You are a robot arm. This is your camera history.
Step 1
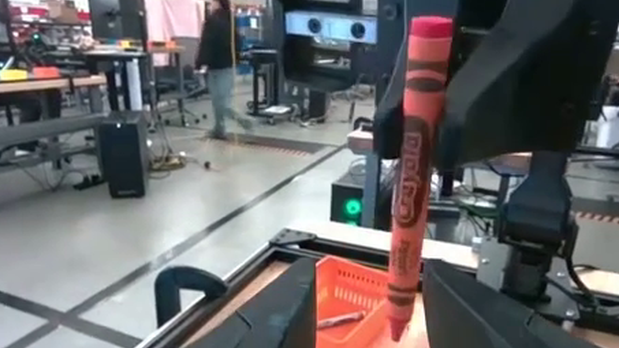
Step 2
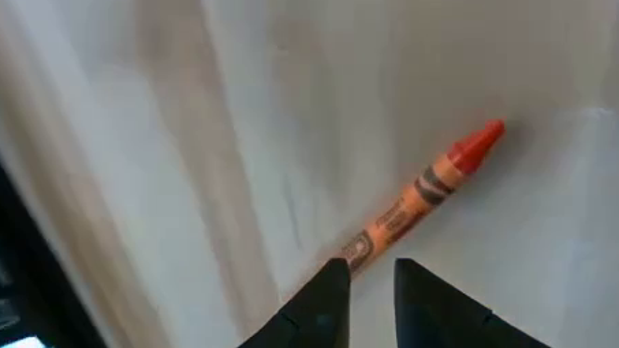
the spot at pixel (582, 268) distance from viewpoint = 0.11m
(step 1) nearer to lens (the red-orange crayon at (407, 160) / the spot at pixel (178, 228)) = the red-orange crayon at (407, 160)
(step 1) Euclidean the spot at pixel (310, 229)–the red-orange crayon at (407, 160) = 0.69m
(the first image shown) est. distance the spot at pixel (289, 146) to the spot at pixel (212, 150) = 0.87m
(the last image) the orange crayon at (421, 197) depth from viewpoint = 0.11m
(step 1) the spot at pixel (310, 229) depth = 0.78m
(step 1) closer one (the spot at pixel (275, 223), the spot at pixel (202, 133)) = the spot at pixel (275, 223)
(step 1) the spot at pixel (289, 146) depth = 5.17m
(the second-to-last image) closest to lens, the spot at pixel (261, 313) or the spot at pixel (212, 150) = the spot at pixel (261, 313)
